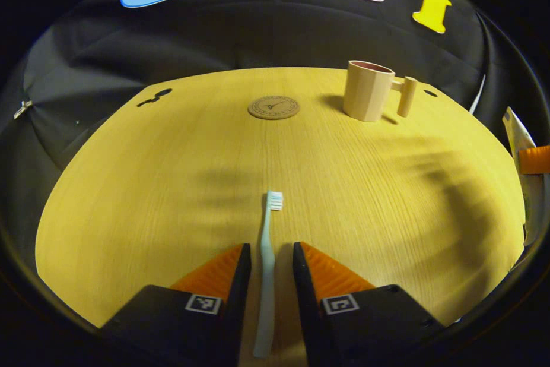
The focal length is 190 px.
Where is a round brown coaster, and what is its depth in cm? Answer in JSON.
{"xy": [273, 107], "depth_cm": 31.9}
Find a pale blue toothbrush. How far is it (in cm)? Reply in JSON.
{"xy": [266, 259], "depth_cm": 13.2}
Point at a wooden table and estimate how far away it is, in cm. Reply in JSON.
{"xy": [142, 187], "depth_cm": 19.6}
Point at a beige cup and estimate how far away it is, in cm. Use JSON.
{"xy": [368, 91], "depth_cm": 23.7}
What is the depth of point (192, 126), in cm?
29.2
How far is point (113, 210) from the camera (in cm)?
16.8
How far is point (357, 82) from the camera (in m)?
0.24
